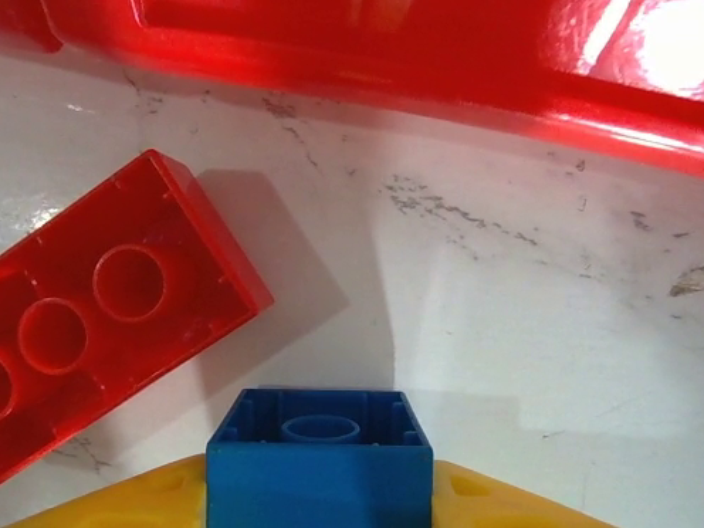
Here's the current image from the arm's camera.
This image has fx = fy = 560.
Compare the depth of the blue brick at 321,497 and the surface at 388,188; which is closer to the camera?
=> The blue brick at 321,497 is in front.
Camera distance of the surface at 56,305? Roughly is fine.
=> It's roughly 9 centimeters from the lens.
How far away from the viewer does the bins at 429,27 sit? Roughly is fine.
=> 7 centimeters, roughly.
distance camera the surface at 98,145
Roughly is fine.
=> Estimated at 11 centimeters.
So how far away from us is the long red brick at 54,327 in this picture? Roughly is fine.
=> Somewhere near 9 centimeters.
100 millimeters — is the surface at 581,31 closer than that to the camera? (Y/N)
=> Y
